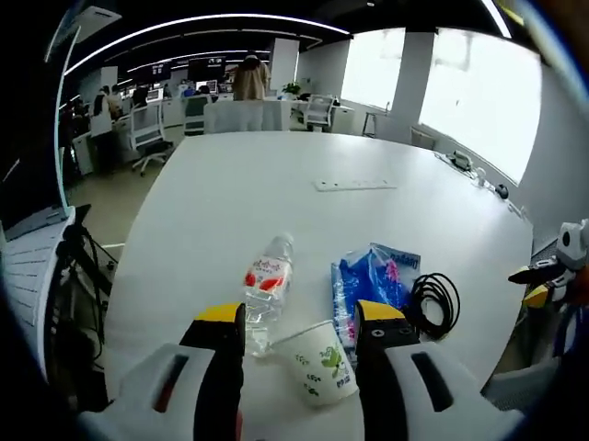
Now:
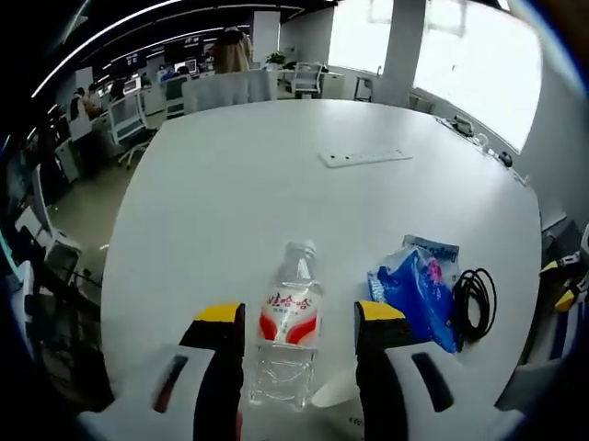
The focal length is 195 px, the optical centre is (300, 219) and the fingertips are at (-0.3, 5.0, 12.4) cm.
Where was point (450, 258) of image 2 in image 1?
[412, 265]
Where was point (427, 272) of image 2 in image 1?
[385, 271]
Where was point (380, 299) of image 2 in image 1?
[341, 286]
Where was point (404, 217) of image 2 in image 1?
[375, 232]
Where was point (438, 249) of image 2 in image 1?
[399, 255]
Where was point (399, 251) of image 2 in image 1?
[359, 250]
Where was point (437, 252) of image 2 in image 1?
[398, 258]
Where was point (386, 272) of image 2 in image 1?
[347, 265]
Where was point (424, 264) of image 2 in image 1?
[382, 264]
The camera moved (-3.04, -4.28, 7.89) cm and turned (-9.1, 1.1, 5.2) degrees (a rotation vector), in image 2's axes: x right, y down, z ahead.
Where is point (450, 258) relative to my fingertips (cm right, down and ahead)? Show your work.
In image 1: (412, 265)
Lens distortion: too large to triangulate
Estimated depth ~ 22.1 cm
Right of the camera ~ 22.2 cm
Down from the camera ~ 5.8 cm
From the fingertips = (right, down, depth) - fingertips = (22.2, 5.8, 22.1) - (-0.3, 5.0, 12.4) = (22.5, 0.8, 9.7) cm
Between the fingers? no
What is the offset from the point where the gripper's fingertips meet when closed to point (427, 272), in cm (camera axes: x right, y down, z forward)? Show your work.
In image 1: (385, 271)
Lens distortion: too large to triangulate
Estimated depth ~ 20.1 cm
Right of the camera ~ 16.0 cm
Down from the camera ~ 6.7 cm
From the fingertips = (right, down, depth) - fingertips = (16.0, 6.7, 20.1) - (-0.3, 5.0, 12.4) = (16.3, 1.7, 7.7) cm
Between the fingers? no
